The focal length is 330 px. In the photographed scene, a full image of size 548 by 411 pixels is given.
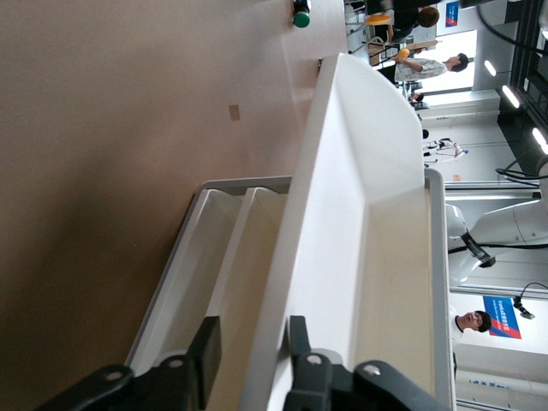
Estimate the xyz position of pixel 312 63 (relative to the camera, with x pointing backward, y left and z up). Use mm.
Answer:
(-948, -104, 417)

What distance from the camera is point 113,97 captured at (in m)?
0.316

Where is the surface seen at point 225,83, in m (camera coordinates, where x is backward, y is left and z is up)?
(-0.506, 0.078, 0.192)

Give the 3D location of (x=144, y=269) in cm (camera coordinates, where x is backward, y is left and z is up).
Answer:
(-35.0, 14.0, -6.4)

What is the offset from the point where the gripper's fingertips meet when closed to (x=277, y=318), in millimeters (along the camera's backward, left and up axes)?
(21, -11, 15)

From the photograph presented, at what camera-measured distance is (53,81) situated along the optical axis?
26.4 centimetres

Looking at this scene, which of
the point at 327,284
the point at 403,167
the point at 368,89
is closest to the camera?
the point at 327,284

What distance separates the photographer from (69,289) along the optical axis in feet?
0.898

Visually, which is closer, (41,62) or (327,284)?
(327,284)

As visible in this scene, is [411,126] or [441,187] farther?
[441,187]

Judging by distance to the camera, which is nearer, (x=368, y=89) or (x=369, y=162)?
(x=368, y=89)

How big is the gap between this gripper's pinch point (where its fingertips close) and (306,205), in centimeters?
6.9

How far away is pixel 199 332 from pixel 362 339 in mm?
193

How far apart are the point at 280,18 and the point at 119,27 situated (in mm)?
487

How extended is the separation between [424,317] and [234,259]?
18.7 cm

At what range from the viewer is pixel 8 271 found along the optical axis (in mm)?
233

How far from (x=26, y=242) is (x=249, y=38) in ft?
1.607

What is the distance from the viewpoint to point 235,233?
1.190 feet

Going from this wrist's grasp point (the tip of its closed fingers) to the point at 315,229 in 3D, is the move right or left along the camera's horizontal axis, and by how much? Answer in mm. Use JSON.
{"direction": "right", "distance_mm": 35}

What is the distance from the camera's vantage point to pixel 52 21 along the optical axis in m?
0.265

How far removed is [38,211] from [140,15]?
23.3 cm

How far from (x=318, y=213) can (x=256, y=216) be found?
0.170 meters

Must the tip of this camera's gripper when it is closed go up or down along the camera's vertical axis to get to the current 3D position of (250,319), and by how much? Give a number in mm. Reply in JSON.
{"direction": "down", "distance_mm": 45}

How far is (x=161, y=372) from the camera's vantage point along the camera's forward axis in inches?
4.42

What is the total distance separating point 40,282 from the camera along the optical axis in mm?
252

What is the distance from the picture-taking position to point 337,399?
4.17 inches

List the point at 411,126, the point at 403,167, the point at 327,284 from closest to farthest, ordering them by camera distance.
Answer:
the point at 327,284
the point at 411,126
the point at 403,167
